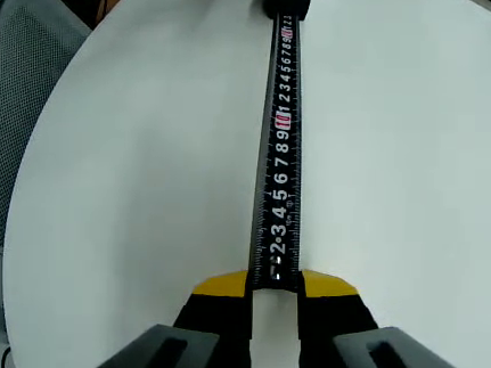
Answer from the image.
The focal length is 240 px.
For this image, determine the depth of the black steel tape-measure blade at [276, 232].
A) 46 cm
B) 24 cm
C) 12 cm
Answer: C
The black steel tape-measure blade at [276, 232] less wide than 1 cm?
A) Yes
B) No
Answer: B
